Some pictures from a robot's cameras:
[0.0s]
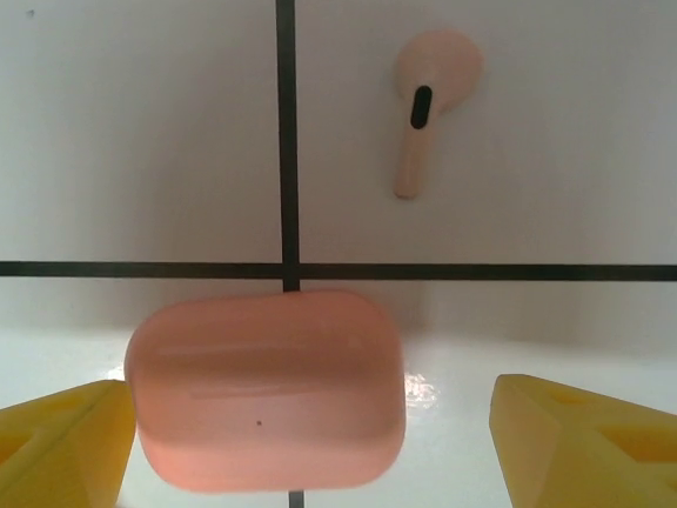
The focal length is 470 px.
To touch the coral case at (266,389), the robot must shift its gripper 0.9cm left, 0.3cm up and 0.1cm forward.
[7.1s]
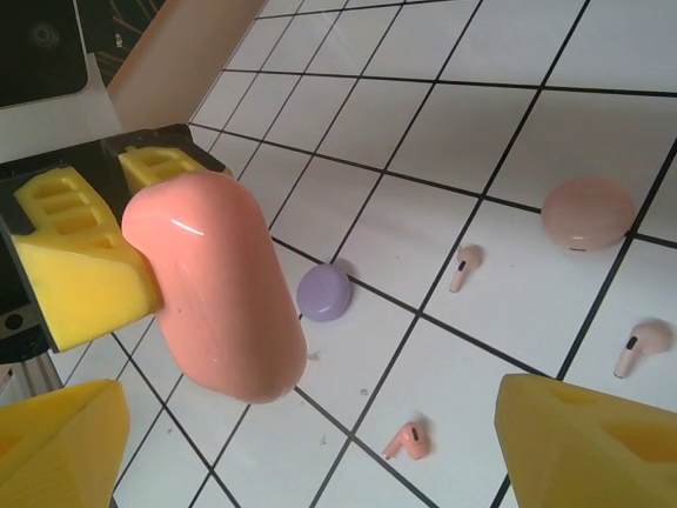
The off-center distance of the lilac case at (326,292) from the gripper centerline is 1.8cm right.
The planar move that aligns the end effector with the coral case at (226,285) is 1.9cm left and 1.6cm up.
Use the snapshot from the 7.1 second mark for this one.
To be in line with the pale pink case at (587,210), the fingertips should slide 17.1cm right.
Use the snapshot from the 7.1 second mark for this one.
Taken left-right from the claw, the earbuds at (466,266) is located 11.4cm right.
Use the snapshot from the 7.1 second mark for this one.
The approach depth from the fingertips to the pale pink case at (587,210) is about 18.7cm.
